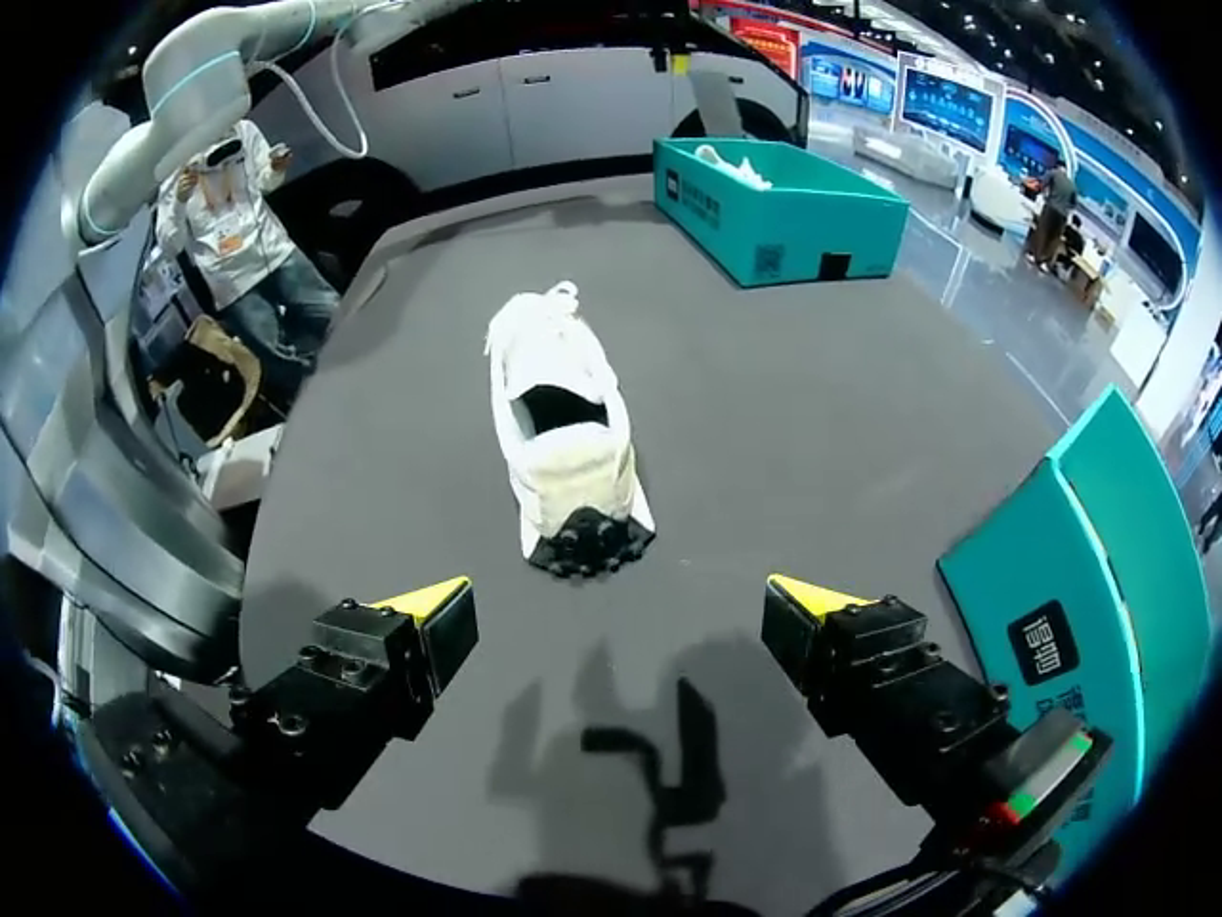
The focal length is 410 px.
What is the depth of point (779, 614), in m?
0.10
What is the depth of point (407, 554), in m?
0.28
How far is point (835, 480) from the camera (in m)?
0.30
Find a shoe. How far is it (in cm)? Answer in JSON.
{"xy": [566, 432], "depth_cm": 19.4}
